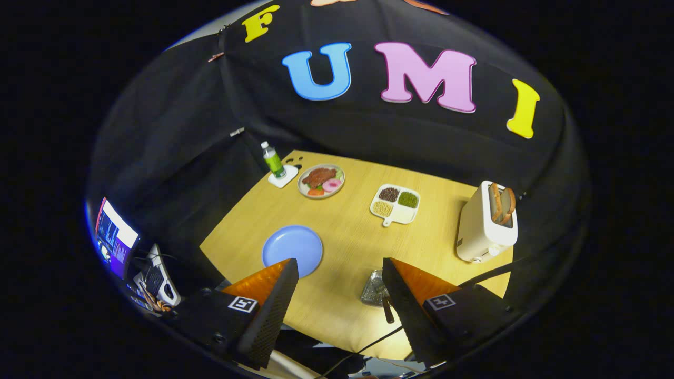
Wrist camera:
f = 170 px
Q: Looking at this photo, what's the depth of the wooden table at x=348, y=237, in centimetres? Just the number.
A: 51.9
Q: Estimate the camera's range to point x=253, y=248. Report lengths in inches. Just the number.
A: 20.8
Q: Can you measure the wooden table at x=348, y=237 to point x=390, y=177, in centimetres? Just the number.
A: 35.2
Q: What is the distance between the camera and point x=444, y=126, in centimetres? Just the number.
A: 51.7
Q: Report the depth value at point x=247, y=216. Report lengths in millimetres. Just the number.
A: 645
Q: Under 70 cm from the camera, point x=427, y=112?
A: yes
